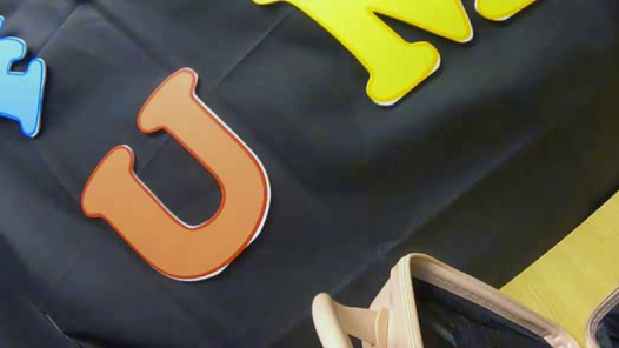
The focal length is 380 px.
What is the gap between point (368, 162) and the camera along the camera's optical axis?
1.594ft

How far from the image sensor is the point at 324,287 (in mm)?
533

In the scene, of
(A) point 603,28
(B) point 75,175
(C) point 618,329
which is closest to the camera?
(C) point 618,329

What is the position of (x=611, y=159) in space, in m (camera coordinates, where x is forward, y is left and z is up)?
(0.439, -0.447, 0.054)

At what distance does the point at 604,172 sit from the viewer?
0.445m

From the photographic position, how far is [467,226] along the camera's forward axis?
491mm

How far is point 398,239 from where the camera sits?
0.505 m

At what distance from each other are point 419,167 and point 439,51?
0.178 m

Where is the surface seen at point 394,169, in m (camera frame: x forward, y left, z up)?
(0.484, -0.110, 0.008)

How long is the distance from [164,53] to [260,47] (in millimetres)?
146

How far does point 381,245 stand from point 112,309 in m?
0.478

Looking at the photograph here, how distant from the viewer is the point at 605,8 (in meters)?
0.383

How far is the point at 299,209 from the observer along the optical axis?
0.512 m

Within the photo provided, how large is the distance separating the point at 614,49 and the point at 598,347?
0.474 m

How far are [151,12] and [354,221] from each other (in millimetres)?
470

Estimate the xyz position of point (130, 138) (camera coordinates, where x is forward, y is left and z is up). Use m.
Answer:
(0.527, 0.271, 0.073)

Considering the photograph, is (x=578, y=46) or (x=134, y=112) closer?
(x=578, y=46)

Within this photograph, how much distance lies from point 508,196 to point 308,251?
11.77 inches

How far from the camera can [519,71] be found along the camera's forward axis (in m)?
0.430

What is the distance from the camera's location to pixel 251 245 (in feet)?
1.741

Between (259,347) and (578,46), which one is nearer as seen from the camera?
(578,46)

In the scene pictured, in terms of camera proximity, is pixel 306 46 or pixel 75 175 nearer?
pixel 306 46

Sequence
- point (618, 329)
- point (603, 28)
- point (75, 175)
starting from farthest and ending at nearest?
point (75, 175) → point (603, 28) → point (618, 329)
